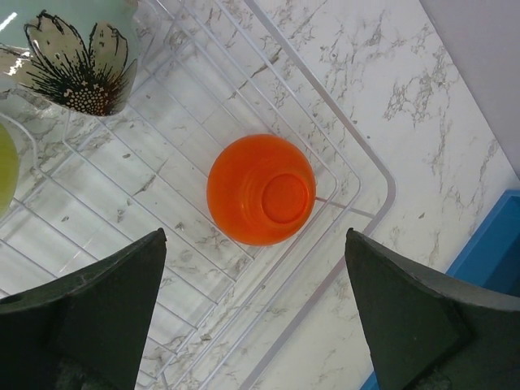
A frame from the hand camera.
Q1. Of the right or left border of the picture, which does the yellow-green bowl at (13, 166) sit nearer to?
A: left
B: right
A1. A: left

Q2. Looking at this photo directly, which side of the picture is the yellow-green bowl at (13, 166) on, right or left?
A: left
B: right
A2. A: left

